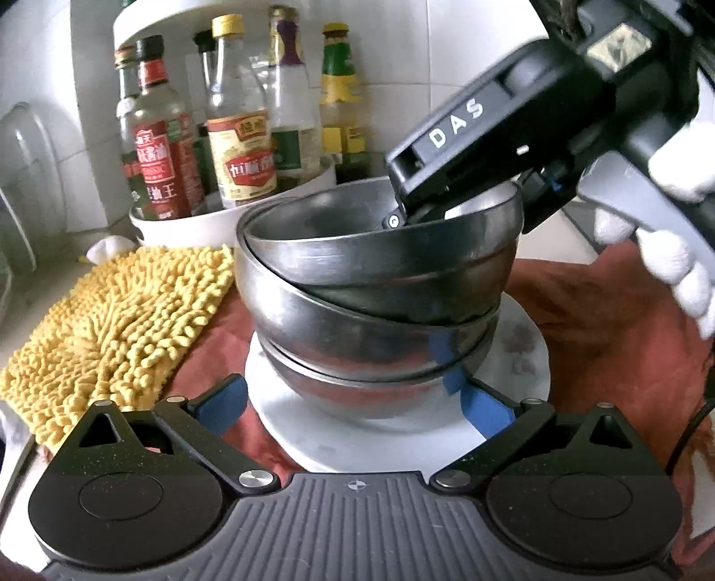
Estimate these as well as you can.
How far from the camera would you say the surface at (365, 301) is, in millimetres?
96 millimetres

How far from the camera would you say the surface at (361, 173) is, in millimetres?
497 millimetres

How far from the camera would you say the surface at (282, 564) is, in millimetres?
37 millimetres

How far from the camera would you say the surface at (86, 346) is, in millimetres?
225 millimetres

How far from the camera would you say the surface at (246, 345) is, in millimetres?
231 millimetres

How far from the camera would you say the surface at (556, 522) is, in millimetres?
40 millimetres

